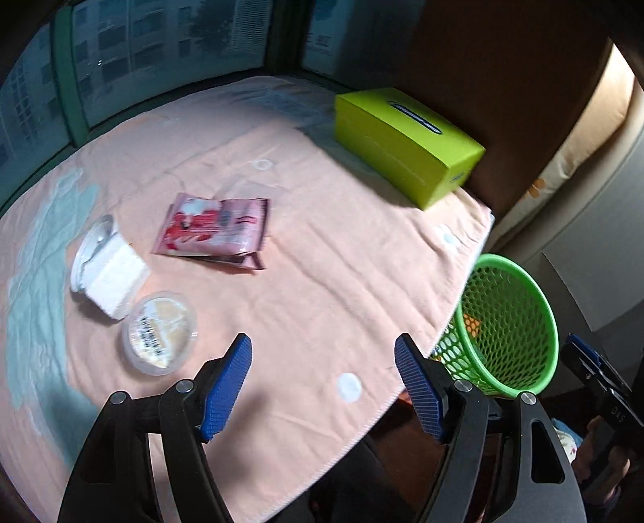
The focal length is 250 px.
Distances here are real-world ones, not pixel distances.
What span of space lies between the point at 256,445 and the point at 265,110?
54.2 centimetres

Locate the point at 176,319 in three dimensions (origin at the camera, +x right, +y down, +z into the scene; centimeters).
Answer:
(-11.2, 3.5, 16.6)

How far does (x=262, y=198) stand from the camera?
9.86 inches

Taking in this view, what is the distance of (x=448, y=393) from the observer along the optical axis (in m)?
0.071

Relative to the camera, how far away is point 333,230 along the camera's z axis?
0.275 meters

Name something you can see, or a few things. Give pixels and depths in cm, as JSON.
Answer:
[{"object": "basket", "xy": [519, 321], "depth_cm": 39.9}, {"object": "cup", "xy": [159, 331], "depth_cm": 15.9}]

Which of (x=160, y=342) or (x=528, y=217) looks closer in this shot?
(x=160, y=342)

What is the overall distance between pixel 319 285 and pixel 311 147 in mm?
245

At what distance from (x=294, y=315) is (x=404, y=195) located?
9.30 inches

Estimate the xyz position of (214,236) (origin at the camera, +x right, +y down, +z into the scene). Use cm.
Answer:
(-10.2, -3.6, 22.0)

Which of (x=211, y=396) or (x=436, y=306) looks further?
(x=436, y=306)

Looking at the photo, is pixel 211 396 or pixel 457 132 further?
pixel 457 132

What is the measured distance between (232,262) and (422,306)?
0.195m

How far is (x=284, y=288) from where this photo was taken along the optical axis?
0.230 metres

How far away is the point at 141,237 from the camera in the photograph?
9.00 inches

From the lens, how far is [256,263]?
0.735ft

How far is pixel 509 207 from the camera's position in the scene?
13.75 inches

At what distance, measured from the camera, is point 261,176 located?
0.306 meters
